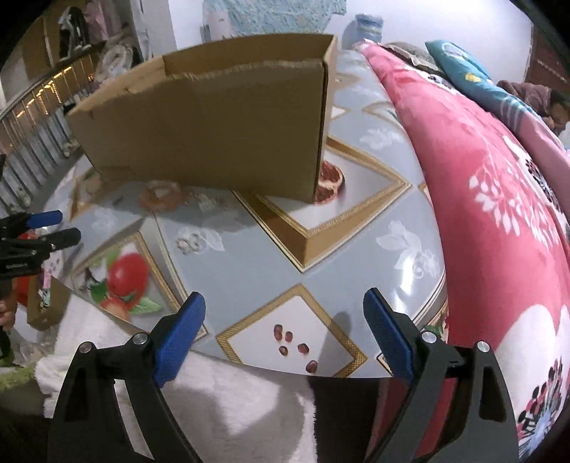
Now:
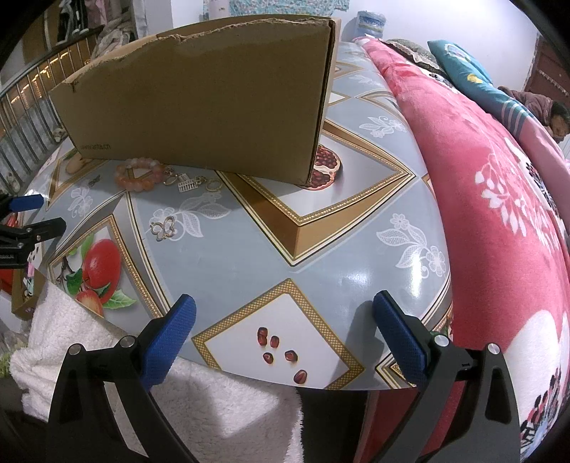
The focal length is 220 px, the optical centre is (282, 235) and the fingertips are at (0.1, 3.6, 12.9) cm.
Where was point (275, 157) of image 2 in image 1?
[284, 179]
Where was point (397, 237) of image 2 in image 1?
[394, 242]
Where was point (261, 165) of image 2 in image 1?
[272, 185]
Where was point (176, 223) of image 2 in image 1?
[200, 239]
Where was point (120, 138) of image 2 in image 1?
[138, 160]
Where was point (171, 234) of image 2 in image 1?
[196, 248]
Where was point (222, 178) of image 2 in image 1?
[238, 198]
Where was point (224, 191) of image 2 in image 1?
[241, 210]
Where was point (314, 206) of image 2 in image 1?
[320, 219]
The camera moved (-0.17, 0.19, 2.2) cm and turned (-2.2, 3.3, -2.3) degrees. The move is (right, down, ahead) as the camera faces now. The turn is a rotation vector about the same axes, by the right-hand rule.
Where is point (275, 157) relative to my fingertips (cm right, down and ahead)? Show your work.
Match in image 1: (284, 179)
Lens distortion: too large to triangulate
Estimated depth ≈ 14.1 cm
Right of the camera ≈ -0.5 cm
Down from the camera ≈ -5.3 cm
From the fingertips = (right, down, depth) − fingertips = (-0.5, -5.3, 14.1) − (0.1, 3.6, 12.9) = (-0.6, -8.9, 1.2) cm
If I closed now, would that point be between the fingertips? no
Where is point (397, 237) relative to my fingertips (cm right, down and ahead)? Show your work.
Match in image 1: (394, 242)
Lens distortion: significant, but it mostly cancels in the depth
Corrected for the turn = (394, 242) rotated by (2.2, -3.3, 2.3) degrees = (378, 238)
Parallax in x = 378 − 397 = -19 px
Pixels from centre = 378 − 282 = 96 px
Depth = (focal length × move right − pixels from centre × move ahead) ÷ parallax = (220 × (-0.17) − 96 × 2.2) ÷ (-19) = (-37.4 − 211.2) ÷ (-19) = -248.6 ÷ (-19) = 13.1 cm
Right of the camera ≈ 7.5 cm
Down from the camera ≈ 0.1 cm
From the fingertips = (right, down, depth) − fingertips = (7.5, 0.1, 13.1) − (0.1, 3.6, 12.9) = (7.4, -3.5, 0.2) cm
If I closed now, would that point be between the fingertips? no
